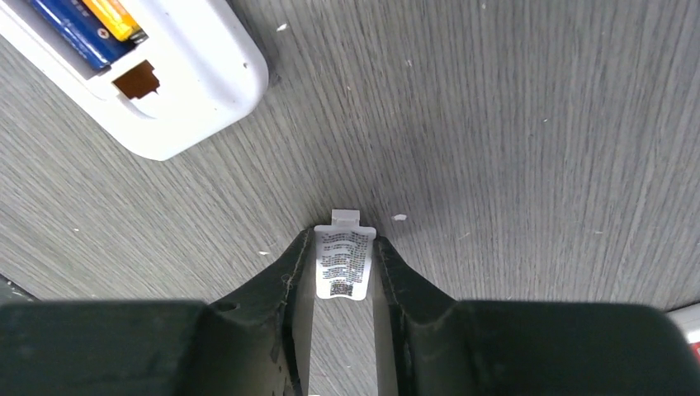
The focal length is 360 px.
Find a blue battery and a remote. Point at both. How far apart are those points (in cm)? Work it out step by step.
Blue battery: at (78, 29), depth ≈ 8.0 cm
Remote: at (190, 91), depth ≈ 8.8 cm
Offset across the image ≈ 2.5 cm
Depth offset = 8.8 - 8.0 = 0.8 cm
Straight-line distance = √(offset across the image² + depth offset²) = √(2.5² + 0.8²) = 2.6 cm
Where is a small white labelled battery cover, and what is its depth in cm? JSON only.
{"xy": [345, 262], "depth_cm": 15.2}
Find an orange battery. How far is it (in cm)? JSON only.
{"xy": [120, 16], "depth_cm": 7.8}
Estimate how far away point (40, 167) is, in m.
0.128
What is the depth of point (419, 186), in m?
0.134
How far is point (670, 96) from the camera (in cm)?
11.0
